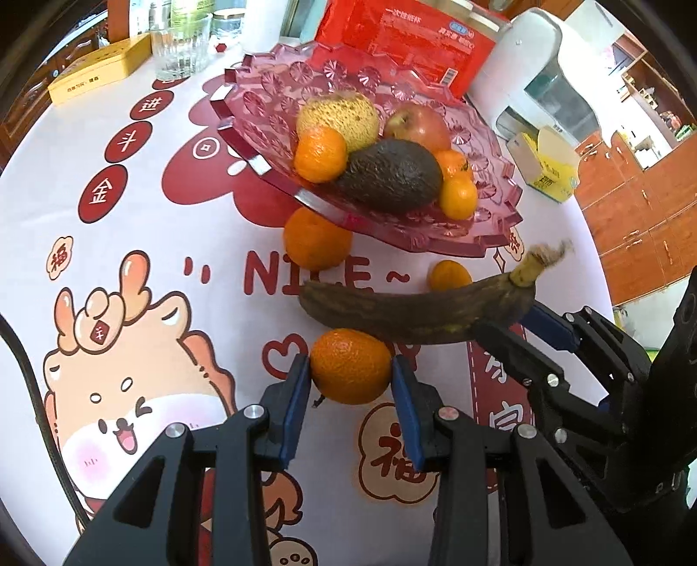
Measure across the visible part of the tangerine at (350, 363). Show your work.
Actual span ≈ 3.3 cm
Edge pixels: (350, 329), (350, 404)
Span in pixels = 404 − 329 = 75 px
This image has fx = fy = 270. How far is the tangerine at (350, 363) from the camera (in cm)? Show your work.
Distance from the camera = focal length × actual span ÷ span in pixels = 270 × 3.3 ÷ 75 = 11.9 cm
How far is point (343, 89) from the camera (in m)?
0.23
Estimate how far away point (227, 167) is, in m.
0.19
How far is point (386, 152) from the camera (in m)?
0.16
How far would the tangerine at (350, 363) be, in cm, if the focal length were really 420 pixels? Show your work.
Distance from the camera = focal length × actual span ÷ span in pixels = 420 × 3.3 ÷ 75 = 18.5 cm
